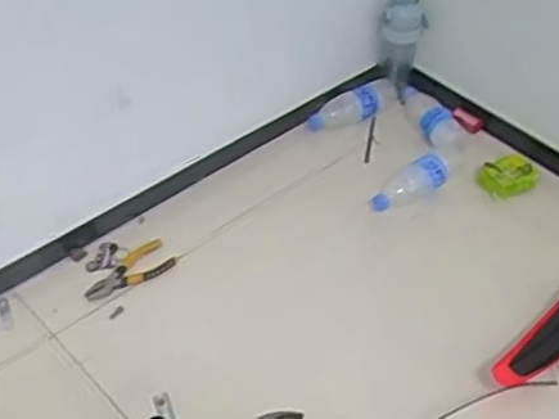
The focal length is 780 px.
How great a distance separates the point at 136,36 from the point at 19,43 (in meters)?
0.219

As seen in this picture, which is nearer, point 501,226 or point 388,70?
point 501,226

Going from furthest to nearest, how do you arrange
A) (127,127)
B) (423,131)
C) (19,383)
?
(423,131) > (127,127) > (19,383)

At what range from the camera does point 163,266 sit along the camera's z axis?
129.4 cm

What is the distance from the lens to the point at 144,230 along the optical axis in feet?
4.530

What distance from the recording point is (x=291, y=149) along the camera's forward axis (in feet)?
5.002

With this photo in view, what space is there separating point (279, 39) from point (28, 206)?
555mm

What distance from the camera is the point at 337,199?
59.62 inches

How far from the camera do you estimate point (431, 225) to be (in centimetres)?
143.6

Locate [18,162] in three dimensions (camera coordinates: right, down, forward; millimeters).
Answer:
(-387, -70, 1172)

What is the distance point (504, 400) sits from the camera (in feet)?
3.905

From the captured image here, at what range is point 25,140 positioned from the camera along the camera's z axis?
1166 mm

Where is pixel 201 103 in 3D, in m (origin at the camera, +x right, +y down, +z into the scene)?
(-0.142, -0.192, 1.420)

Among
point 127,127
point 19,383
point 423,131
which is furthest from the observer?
point 423,131

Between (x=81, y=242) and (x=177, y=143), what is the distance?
247mm

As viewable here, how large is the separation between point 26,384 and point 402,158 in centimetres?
79.3

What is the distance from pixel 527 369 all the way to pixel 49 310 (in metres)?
0.752

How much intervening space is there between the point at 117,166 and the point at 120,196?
5.2cm

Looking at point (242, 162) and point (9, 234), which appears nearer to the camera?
point (9, 234)

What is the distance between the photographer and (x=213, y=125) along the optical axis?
4.744 feet

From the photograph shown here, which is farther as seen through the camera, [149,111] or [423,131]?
[423,131]

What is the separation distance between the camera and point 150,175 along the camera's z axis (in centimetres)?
138.6

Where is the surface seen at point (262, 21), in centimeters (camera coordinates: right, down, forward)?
(-3.0, -34.5, 143.2)
